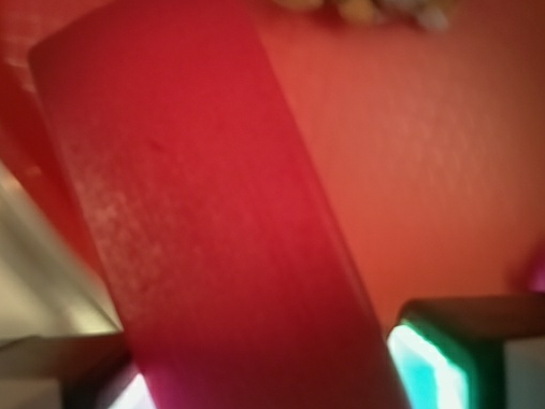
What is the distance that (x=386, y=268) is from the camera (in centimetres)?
14.4

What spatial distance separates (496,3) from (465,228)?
84 mm

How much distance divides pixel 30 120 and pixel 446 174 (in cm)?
15.4

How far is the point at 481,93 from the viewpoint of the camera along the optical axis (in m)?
0.127

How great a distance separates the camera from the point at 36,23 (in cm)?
11.7

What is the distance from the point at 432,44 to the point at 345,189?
2.33 inches

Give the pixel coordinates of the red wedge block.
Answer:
(213, 245)

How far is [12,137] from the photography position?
0.406 ft

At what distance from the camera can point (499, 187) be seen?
0.447ft

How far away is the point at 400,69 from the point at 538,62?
0.179 ft

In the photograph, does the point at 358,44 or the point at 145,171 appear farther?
the point at 358,44

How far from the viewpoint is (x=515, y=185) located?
0.136 metres

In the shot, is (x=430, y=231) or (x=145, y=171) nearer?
(x=145, y=171)

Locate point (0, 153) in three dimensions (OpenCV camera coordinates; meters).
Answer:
(-0.098, -0.019, 0.125)

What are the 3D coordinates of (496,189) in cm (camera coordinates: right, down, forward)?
(8.9, -0.6, 13.6)

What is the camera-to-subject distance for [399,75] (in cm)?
12.5

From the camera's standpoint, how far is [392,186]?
0.135m
